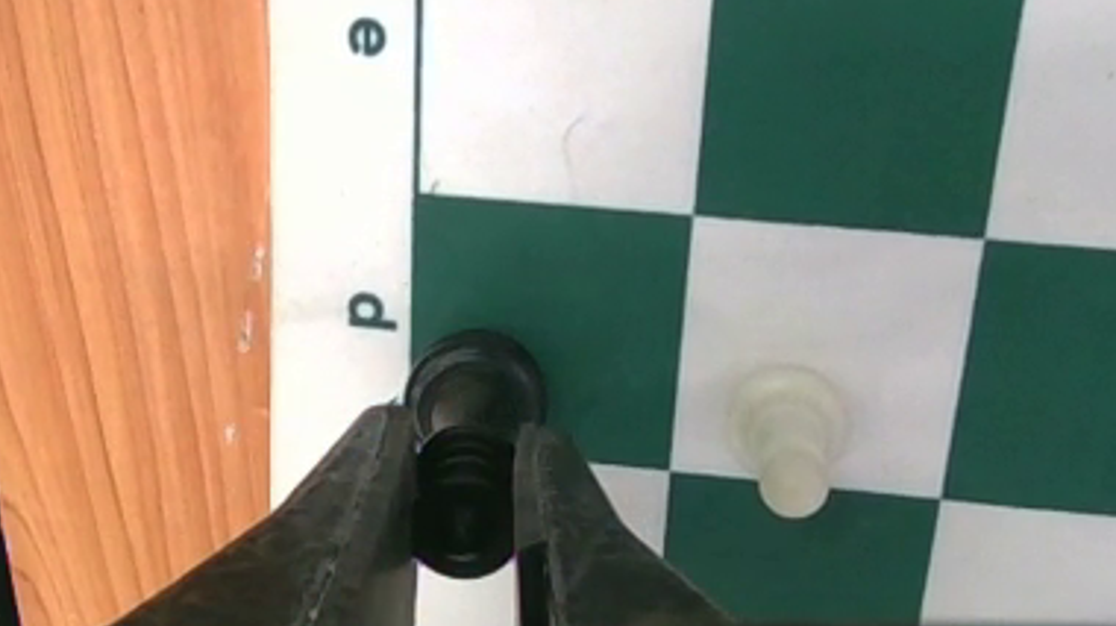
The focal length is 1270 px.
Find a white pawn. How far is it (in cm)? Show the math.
Pixel: (782, 415)
Edge pixels: (788, 368), (788, 518)
Span in the image = 518 − 368 = 150 px
Actual span ≈ 2.0 cm
Distance from the camera = focal length × actual span / span in the image = 1270 × 2.0 / 150 = 16.9 cm
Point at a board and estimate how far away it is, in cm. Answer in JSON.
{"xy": [844, 51], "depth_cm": 15.5}
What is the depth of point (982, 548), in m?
0.174
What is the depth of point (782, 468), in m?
0.166
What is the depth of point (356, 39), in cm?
16.3
